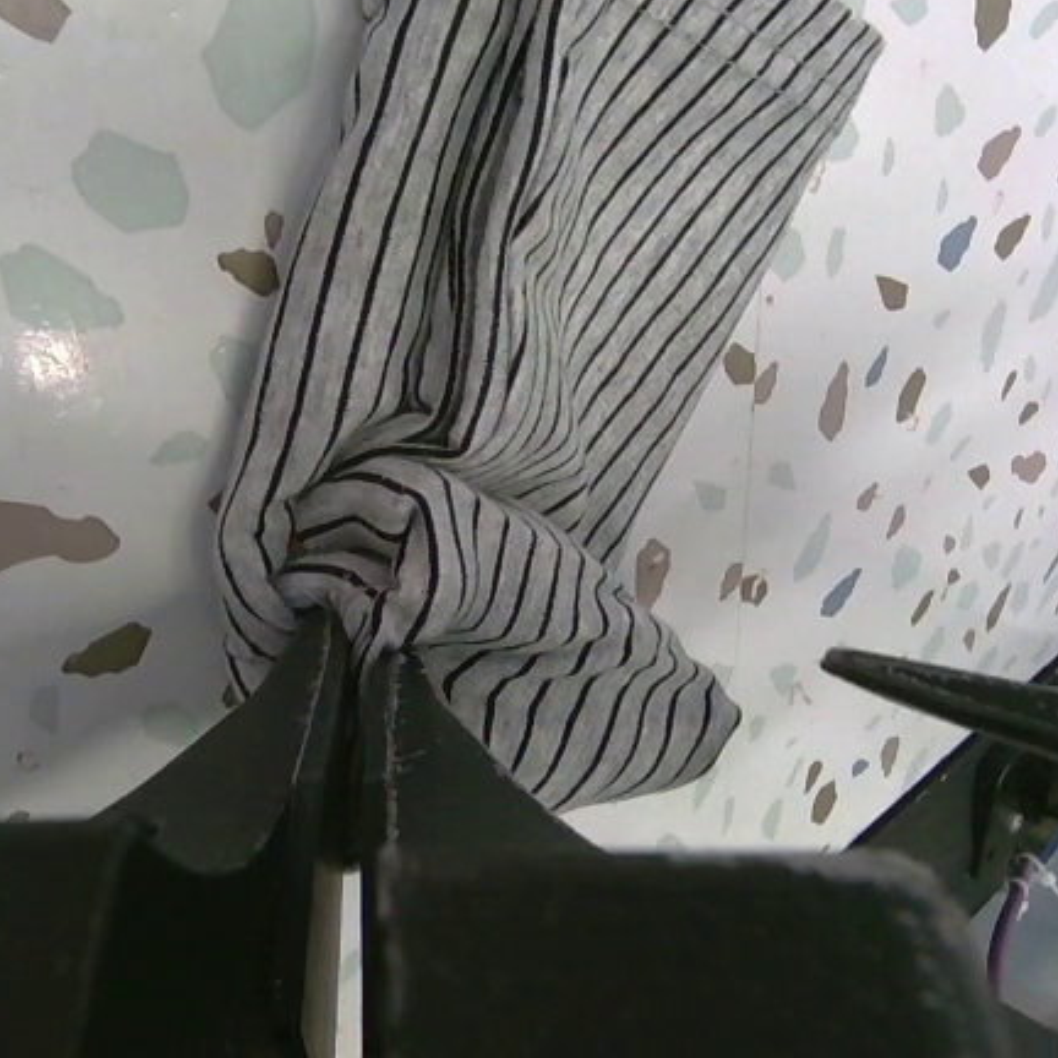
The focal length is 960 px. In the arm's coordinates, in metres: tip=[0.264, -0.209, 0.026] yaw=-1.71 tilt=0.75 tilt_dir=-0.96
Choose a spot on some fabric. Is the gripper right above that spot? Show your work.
Fabric: at (606, 84)
Going straight down, the gripper lands at: (307, 590)
Offset right in the picture: about 0.049 m
Offset up in the picture: about 0.081 m
Picture right, in the arm's axes = (cos(yaw), sin(yaw)) = (cos(-1.71), sin(-1.71)) = (-0.139, -0.990)
Picture up, in the arm's axes = (-sin(yaw), cos(yaw)) = (0.990, -0.139)
Move = offset right * picture right + offset up * picture up = 0.049 * (-0.139, -0.990) + 0.081 * (0.990, -0.139) = (0.073, -0.060) m
New position = tip + move = (0.264, -0.209) + (0.073, -0.060) = (0.337, -0.269) m
Distance to move = sqrt(0.073^2 + (-0.060)^2) = 0.094 m
Lined up (within 0.02 m)? 0.094 >= 0.02, so no
